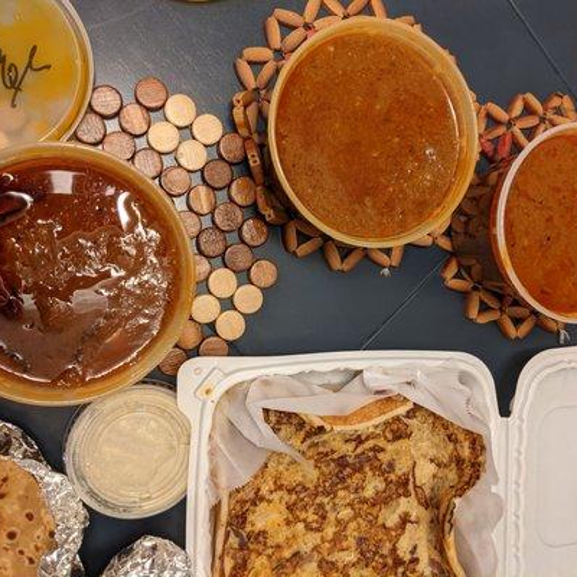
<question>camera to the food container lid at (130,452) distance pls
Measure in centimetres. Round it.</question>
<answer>About 74 cm from the camera.</answer>
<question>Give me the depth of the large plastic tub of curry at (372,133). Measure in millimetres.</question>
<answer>About 718 mm.</answer>
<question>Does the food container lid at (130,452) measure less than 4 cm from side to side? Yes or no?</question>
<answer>no</answer>
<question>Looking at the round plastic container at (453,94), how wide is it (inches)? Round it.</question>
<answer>Approximately 5 in.</answer>
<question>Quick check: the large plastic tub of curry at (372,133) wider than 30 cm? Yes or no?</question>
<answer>no</answer>
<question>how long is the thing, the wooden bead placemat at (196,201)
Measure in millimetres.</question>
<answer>Maybe 170 mm.</answer>
